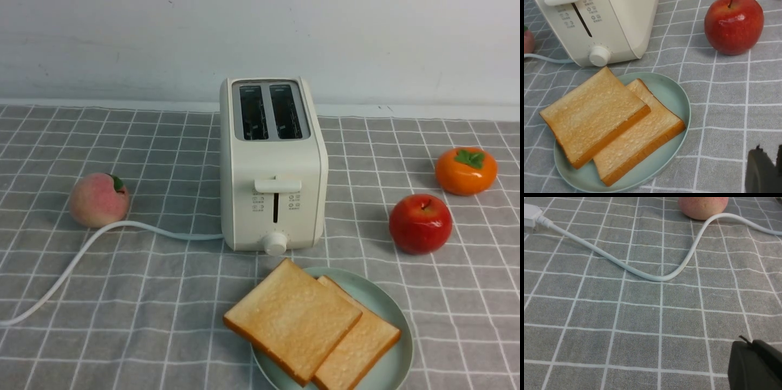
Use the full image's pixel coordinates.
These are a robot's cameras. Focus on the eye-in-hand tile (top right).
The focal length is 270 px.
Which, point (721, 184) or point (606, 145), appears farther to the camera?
point (606, 145)

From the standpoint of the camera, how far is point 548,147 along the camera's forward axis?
15.50 inches

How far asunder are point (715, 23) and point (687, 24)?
0.137 m

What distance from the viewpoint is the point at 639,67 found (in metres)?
0.450

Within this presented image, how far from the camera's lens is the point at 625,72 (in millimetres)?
451

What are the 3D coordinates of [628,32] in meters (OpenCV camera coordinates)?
(-0.035, -0.094, 0.400)

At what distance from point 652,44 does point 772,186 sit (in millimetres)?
419

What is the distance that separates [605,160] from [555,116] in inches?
4.20

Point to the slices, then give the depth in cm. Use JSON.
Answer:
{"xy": [595, 113], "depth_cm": 35.9}

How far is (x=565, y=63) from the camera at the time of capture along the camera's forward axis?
1.732 feet

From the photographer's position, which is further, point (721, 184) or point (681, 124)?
point (681, 124)

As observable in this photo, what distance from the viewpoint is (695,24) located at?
19.00 inches

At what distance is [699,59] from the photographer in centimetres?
41.3

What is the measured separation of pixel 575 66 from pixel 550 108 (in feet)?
0.441

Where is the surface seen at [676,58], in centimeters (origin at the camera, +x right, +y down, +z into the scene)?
(3.7, -6.2, 43.1)

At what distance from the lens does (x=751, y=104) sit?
0.331 meters

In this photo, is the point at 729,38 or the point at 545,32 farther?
the point at 545,32

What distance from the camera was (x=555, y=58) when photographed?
0.551 metres
